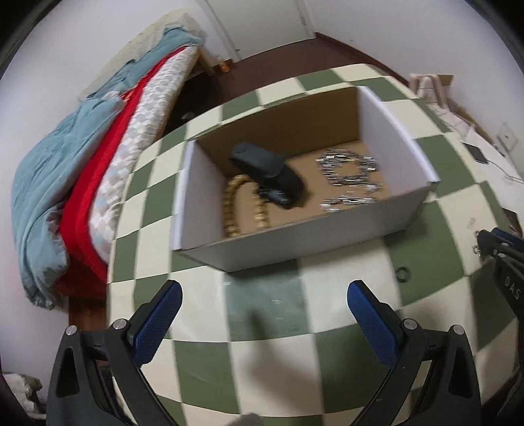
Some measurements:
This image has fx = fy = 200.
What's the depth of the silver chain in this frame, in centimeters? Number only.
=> 19.5
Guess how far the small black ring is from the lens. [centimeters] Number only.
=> 13.1
